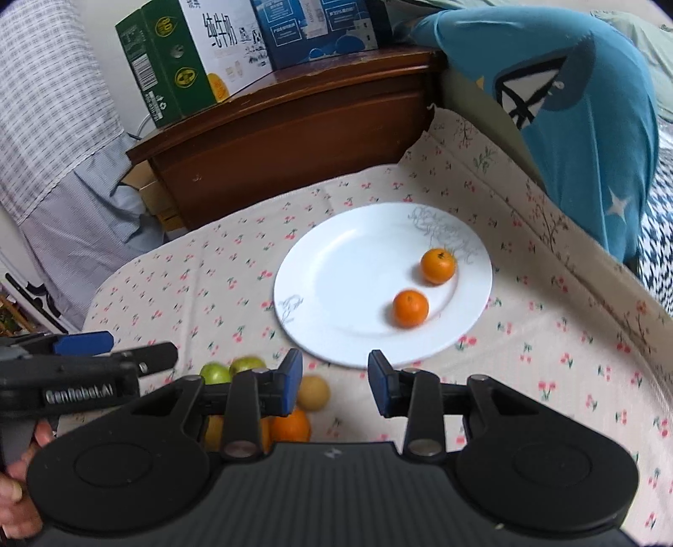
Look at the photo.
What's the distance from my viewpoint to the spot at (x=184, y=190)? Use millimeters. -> 459 millimeters.
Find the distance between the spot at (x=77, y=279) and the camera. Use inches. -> 22.2 inches.
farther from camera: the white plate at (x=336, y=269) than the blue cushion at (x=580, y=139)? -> Yes.
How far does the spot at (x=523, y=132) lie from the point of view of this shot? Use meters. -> 0.199 meters.
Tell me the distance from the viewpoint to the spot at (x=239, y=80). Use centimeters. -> 41.6 centimeters.
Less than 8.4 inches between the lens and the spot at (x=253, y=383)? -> Yes.
